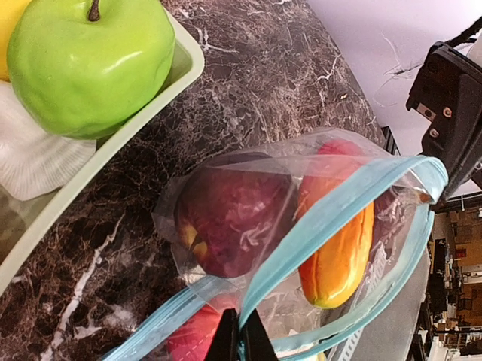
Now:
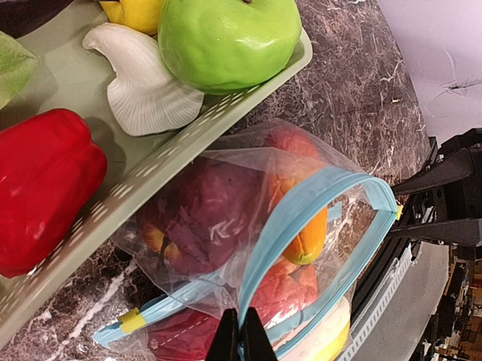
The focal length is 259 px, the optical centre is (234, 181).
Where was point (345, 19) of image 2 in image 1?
[269, 22]
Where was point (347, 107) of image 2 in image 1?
[281, 115]
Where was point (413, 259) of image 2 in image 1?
[388, 257]
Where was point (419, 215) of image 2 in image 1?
hidden
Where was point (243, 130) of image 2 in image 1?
[154, 168]
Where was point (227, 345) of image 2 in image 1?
on the gripper
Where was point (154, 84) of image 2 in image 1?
[33, 139]
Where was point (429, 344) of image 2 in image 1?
[426, 331]
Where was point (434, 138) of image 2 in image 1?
[387, 127]
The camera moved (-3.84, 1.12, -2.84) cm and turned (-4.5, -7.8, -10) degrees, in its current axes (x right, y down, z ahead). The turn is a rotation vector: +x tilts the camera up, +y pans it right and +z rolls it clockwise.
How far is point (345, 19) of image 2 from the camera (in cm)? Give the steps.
Same point in image 1: (269, 22)
Lens distortion: too large to triangulate
Depth by eye ≈ 33.5 cm
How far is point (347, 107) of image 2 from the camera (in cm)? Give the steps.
Same point in image 1: (281, 115)
Lens distortion: too large to triangulate
Depth by eye ≈ 31.0 cm
